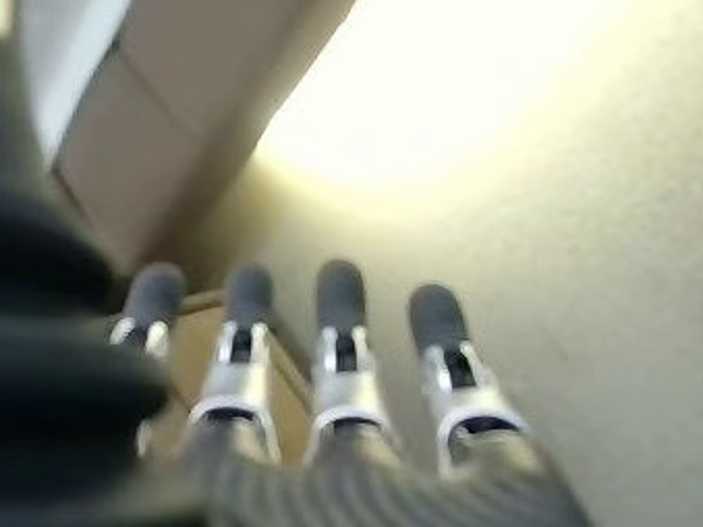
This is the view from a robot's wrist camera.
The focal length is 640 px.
For the spot at [619, 389] versus the spot at [278, 191], closer to the camera is the spot at [619, 389].
The estimated depth of the spot at [699, 503] from the camera is 56.0 centimeters.
From where the picture was taken, the spot at [71, 113] is about 62.2 centimeters away.
